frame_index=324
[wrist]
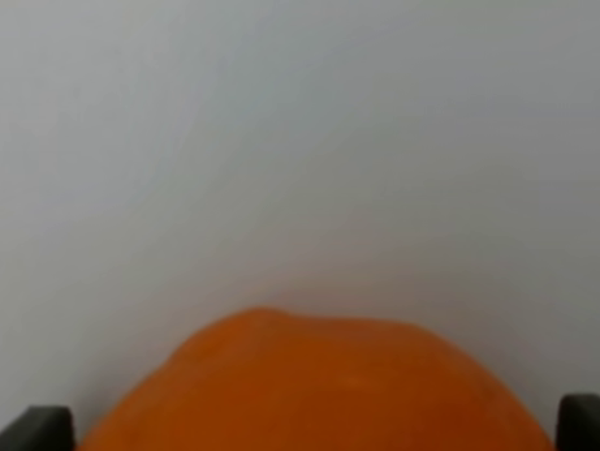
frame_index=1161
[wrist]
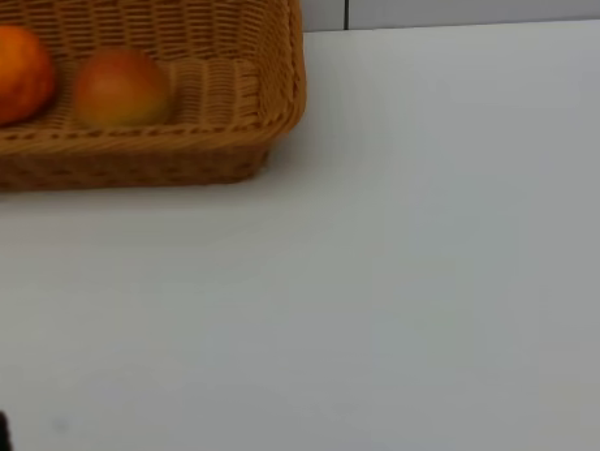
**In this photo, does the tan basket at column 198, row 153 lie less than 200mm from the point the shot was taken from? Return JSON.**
{"estimate": false}

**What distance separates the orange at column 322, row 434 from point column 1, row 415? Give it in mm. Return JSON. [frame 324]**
{"estimate_mm": 73}

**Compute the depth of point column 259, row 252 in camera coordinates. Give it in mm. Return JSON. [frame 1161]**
{"estimate_mm": 483}

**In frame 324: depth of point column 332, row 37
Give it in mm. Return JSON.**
{"estimate_mm": 122}

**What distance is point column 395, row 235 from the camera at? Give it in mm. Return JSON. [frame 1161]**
{"estimate_mm": 490}

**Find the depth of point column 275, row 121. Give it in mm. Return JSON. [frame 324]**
{"estimate_mm": 125}

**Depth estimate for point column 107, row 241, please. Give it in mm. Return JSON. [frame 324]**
{"estimate_mm": 129}

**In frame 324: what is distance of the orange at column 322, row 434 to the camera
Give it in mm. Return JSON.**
{"estimate_mm": 89}

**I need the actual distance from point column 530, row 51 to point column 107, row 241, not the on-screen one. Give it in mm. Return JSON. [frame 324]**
{"estimate_mm": 74}

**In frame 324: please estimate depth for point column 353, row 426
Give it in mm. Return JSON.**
{"estimate_mm": 90}

